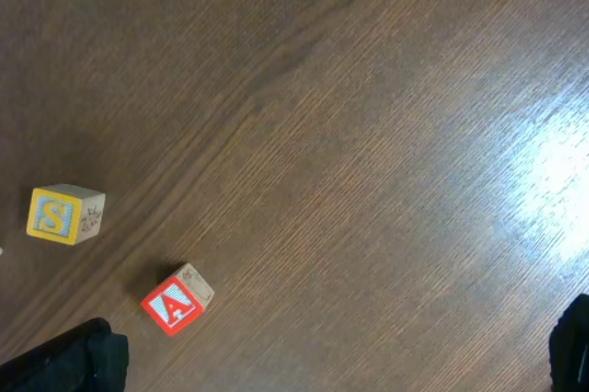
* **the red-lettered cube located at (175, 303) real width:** 39 mm
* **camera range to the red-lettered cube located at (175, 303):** 262 mm
